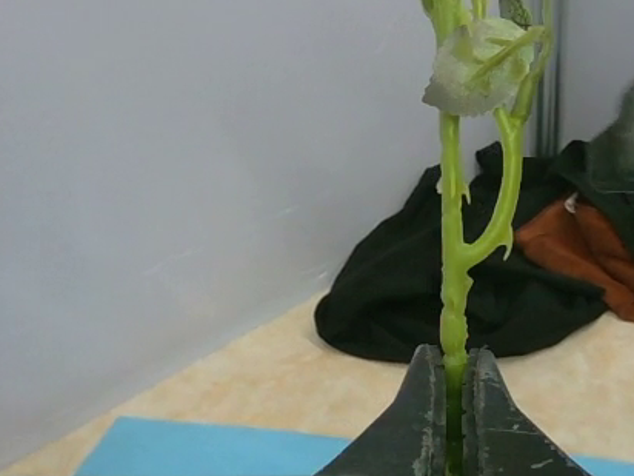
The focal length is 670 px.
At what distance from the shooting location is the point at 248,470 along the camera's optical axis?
0.491 m

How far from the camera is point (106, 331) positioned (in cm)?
58.1

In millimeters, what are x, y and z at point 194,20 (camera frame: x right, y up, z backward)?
(-89, 164, -546)

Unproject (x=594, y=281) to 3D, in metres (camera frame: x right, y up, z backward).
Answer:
(0.250, -0.038, -0.567)

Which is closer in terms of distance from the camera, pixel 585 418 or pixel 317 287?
pixel 585 418

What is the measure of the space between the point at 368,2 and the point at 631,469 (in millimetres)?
459

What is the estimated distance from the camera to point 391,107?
0.678 meters

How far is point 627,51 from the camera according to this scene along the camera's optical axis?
0.692 meters

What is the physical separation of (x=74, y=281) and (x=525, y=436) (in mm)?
512

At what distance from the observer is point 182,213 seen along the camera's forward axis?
0.587 meters

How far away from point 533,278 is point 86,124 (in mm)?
366

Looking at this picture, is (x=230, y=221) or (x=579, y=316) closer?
(x=579, y=316)

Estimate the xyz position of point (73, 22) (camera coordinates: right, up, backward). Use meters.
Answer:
(-0.160, 0.145, -0.501)

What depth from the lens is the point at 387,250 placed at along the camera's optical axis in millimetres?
605

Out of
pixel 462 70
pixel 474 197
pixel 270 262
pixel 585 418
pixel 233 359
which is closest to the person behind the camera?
pixel 462 70

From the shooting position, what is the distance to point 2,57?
48.6cm

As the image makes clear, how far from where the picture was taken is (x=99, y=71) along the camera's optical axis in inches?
20.50

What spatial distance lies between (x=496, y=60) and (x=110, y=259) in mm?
480

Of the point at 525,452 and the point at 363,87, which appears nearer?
the point at 525,452

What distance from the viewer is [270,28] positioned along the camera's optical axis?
1.907 feet

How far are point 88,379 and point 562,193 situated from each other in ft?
1.522

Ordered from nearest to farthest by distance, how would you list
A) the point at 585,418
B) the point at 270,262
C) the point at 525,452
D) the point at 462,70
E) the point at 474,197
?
the point at 525,452 < the point at 462,70 < the point at 585,418 < the point at 270,262 < the point at 474,197

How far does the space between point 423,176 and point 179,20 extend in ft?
0.983
